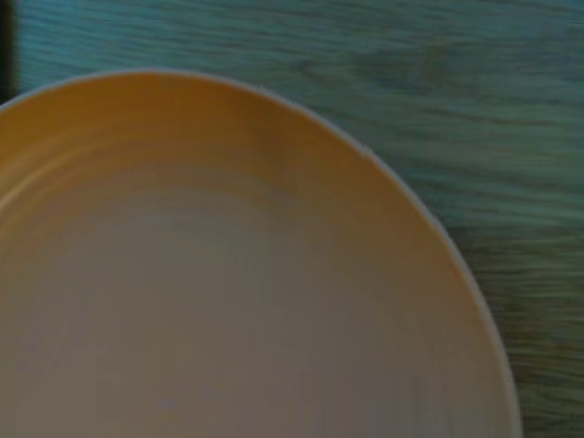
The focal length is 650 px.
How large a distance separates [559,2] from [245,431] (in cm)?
15.8

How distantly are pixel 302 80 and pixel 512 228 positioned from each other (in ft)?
0.262

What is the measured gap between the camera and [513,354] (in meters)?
0.190

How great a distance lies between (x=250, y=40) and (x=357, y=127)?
0.155 ft

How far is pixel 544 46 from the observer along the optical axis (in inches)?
7.41

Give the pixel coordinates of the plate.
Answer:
(209, 311)

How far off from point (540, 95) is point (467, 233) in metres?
0.045

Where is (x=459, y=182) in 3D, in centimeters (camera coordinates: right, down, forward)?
(5.0, -1.1, 19.5)

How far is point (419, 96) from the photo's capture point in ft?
0.654

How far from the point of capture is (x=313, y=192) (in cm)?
20.4

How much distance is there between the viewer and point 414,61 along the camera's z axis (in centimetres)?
20.0

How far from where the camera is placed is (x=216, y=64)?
0.728 feet

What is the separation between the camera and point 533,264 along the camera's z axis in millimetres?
188

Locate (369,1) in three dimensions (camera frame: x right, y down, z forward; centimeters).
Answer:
(2.4, -6.8, 20.5)

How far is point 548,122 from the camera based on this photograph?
7.38 inches
